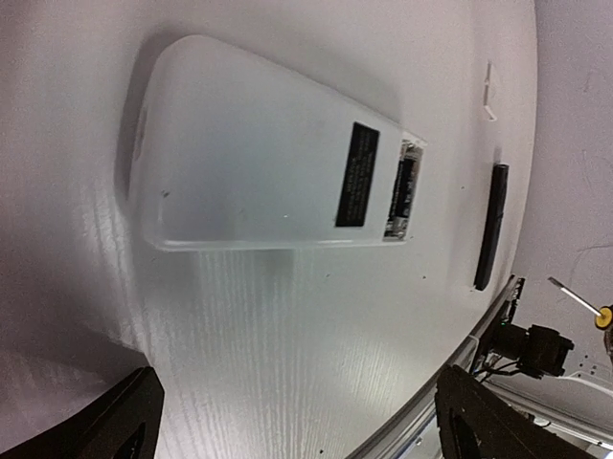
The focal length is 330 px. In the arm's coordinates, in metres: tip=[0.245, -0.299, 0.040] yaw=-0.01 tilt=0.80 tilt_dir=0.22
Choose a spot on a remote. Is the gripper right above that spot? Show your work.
Remote: at (259, 153)
Where the gripper would land: (230, 343)
Offset right in the picture ≈ 0.002 m
Offset up in the picture ≈ 0.071 m
Picture right, in the arm's axes = (cos(yaw), sin(yaw)) = (cos(-0.01), sin(-0.01)) = (1.000, -0.010)
Picture up, in the arm's axes = (-sin(yaw), cos(yaw)) = (0.010, 1.000)
Move = offset right × picture right + offset up × picture up = 0.002 × (1.000, -0.010) + 0.071 × (0.010, 1.000) = (0.003, 0.071) m
New position = tip + move = (0.245, -0.299) + (0.003, 0.071) = (0.248, -0.228) m
Length of the move = √(0.003² + 0.071²) = 0.071 m
Lined up (within 0.02 m)? 0.071 ≥ 0.02, so no
